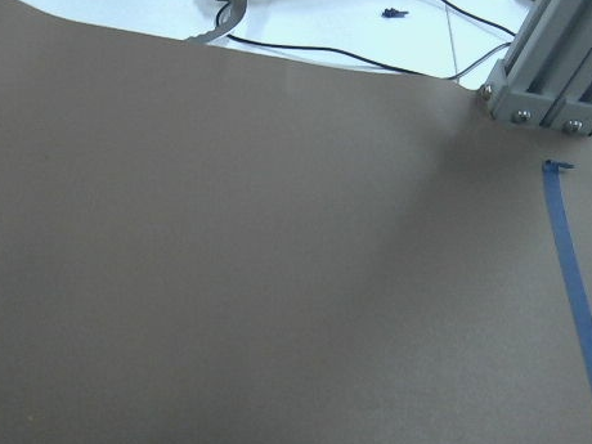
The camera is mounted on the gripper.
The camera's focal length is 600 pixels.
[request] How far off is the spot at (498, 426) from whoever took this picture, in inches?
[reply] 10.1 in
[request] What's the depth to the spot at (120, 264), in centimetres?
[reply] 27.2 cm
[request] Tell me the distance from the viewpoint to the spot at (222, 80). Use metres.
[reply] 0.365 m
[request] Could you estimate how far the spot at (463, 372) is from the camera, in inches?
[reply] 10.6 in
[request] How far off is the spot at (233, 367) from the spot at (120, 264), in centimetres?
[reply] 7.2 cm
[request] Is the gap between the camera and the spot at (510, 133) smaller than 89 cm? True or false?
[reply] true
